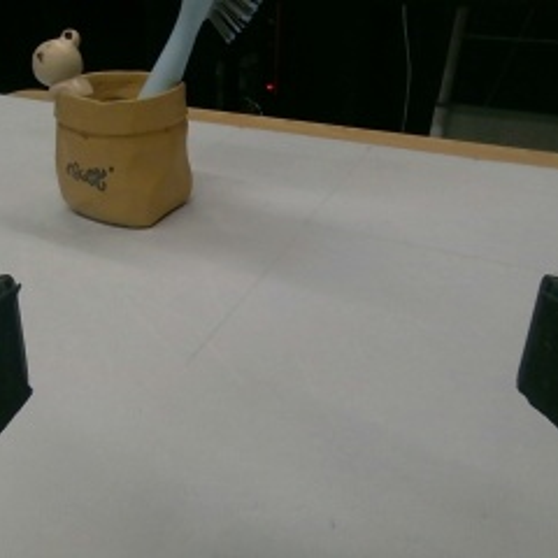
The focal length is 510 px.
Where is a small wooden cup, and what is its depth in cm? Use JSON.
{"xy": [122, 156], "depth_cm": 28.0}
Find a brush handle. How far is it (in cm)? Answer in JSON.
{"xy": [173, 59], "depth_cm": 28.5}
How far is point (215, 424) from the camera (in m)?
0.182
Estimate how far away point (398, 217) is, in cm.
30.9
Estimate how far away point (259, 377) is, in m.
0.200
